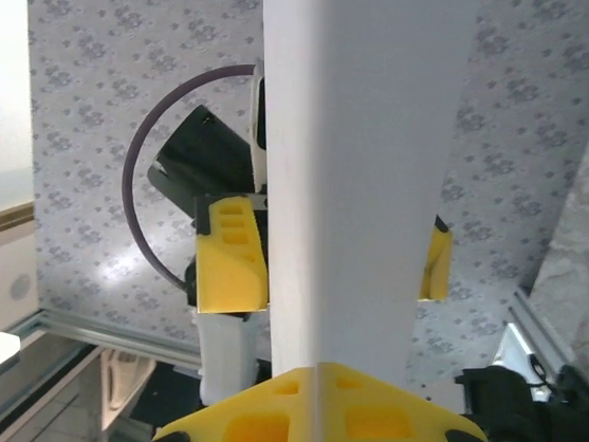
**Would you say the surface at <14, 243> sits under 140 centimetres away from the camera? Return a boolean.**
False

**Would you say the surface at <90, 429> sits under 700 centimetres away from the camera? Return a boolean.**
True

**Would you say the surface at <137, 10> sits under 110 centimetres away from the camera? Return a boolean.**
True

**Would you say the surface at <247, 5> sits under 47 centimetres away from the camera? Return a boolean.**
False

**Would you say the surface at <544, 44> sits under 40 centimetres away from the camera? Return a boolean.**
False

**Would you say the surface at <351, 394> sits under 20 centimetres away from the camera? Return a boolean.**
True

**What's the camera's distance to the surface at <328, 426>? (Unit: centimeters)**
6.3 centimetres.

